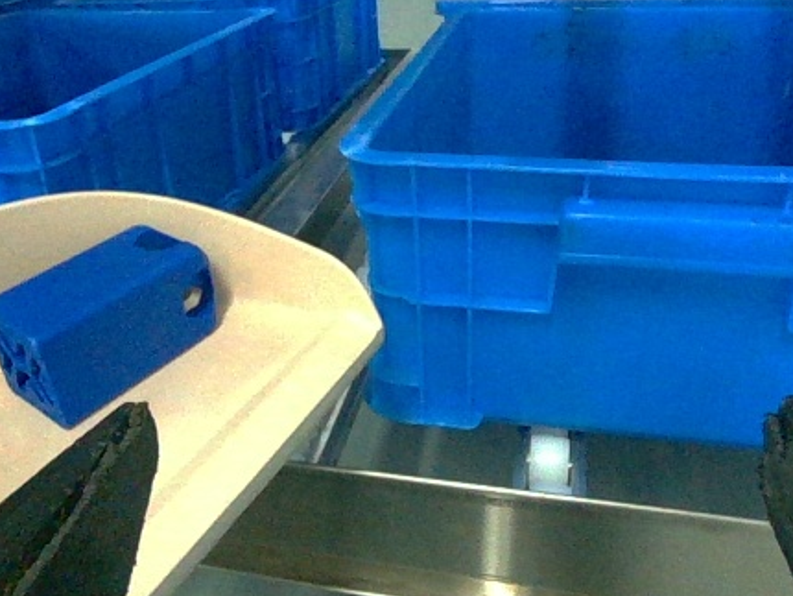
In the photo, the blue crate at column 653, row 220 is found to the right of the gripper.
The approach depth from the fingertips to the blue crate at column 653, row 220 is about 21.0 centimetres.
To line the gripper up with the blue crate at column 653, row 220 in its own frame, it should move 10.6 centimetres right and 7.4 centimetres down.
